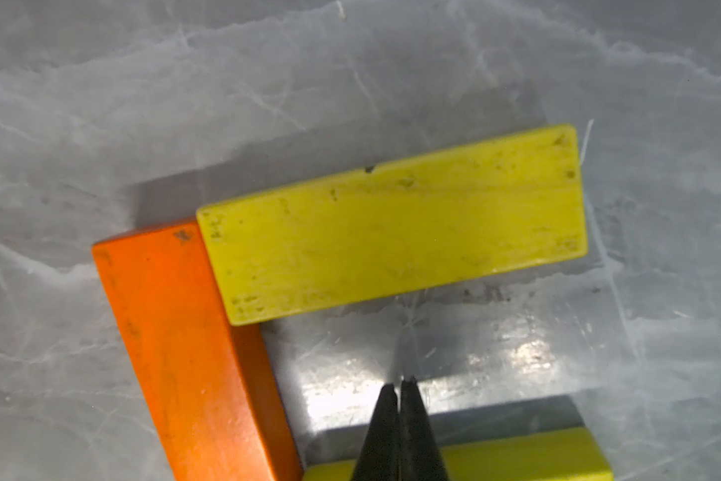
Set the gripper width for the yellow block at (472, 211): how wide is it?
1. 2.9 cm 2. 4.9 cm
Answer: 1
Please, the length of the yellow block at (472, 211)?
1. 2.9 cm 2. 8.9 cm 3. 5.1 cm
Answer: 2
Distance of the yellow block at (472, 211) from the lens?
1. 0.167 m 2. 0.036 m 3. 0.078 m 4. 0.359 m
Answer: 3
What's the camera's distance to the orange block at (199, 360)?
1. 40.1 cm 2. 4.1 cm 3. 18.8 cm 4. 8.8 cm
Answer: 4
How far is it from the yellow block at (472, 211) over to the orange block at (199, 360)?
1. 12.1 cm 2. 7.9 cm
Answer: 2
